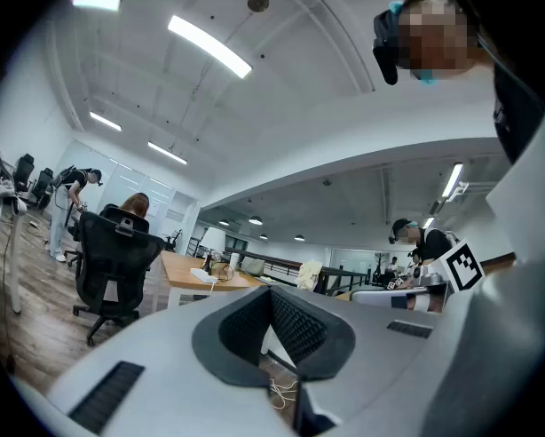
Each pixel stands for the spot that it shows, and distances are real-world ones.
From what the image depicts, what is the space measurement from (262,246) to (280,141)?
183.81 inches

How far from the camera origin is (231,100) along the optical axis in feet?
7.356

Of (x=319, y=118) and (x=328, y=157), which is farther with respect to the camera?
(x=319, y=118)

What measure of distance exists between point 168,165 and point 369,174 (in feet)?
19.629

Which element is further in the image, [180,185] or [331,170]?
[180,185]

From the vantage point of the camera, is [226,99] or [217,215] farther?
[217,215]

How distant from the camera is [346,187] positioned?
11.126 feet

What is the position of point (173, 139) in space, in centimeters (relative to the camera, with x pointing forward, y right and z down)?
(324.7, -307.1, -248.1)

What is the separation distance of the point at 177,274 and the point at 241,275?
2.152ft

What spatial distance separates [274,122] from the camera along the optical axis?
2.603 meters

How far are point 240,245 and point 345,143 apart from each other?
5517 mm

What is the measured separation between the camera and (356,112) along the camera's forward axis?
54.54 inches

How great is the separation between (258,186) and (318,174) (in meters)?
1.118

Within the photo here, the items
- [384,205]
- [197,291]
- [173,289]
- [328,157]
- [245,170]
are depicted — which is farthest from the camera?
[384,205]

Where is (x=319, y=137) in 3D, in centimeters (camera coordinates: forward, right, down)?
(173.1, 68.1, -119.2)

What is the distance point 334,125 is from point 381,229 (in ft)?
16.541

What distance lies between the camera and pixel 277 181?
2088 mm

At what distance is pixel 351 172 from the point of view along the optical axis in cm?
286.8

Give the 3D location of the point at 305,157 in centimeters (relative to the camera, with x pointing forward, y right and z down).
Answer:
(176.4, 46.8, -85.9)

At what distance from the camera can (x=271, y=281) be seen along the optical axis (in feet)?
3.965

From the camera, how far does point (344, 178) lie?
10.235ft

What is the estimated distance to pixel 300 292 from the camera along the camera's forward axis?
88mm

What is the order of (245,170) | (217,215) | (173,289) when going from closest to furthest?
(173,289) < (245,170) < (217,215)
